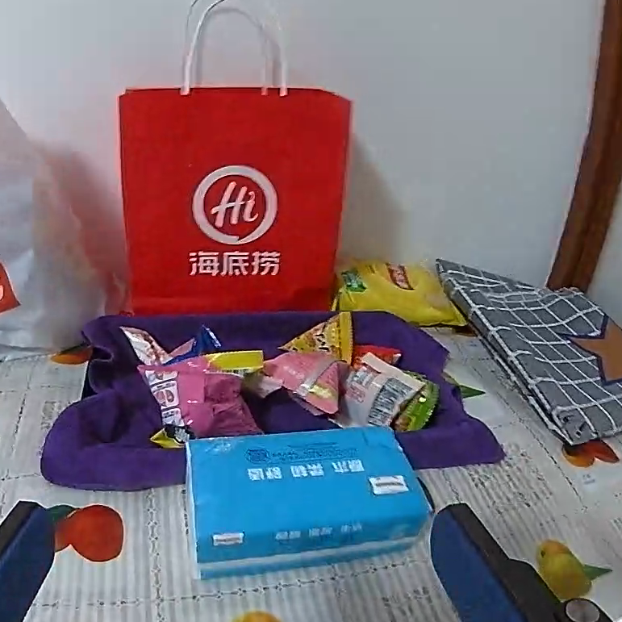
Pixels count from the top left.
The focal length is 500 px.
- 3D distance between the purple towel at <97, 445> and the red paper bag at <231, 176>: 28.5 centimetres
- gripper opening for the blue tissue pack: 9.2 centimetres
